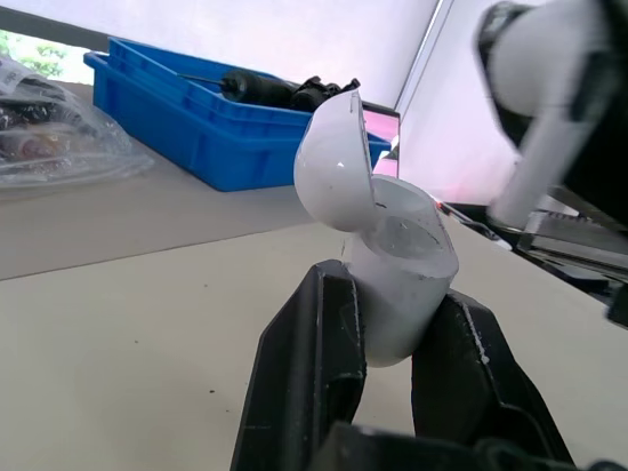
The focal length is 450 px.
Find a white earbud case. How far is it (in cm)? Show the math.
Location: (397, 281)
Endpoints: (326, 102), (422, 333)
Apparent size = √((422 − 326)² + (333 − 102)²) = 250 px
Physical size ≈ 4.5 cm
Depth = focal length × physical size / apparent size = 450 × 4.5 / 250 = 8.1 cm
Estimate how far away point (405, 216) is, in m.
0.084
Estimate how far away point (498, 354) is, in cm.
6.9
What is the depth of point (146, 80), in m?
0.440
